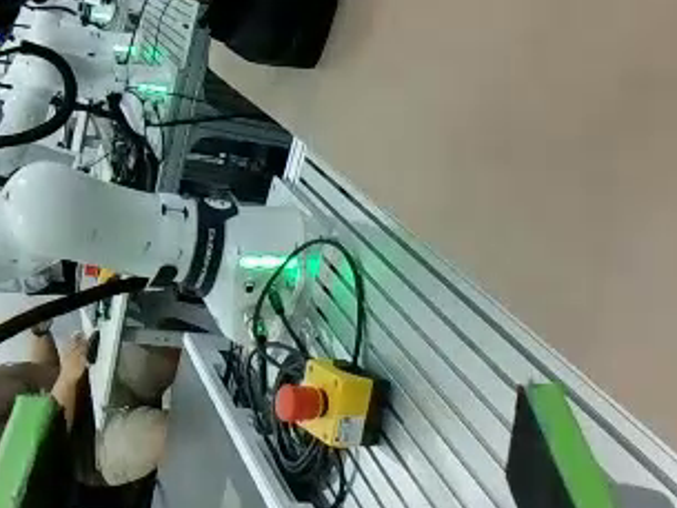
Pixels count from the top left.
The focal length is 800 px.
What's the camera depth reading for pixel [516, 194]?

About 17.2 inches.

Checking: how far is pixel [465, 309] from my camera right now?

About 28.1 inches.

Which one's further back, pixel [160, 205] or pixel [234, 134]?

Pixel [234, 134].

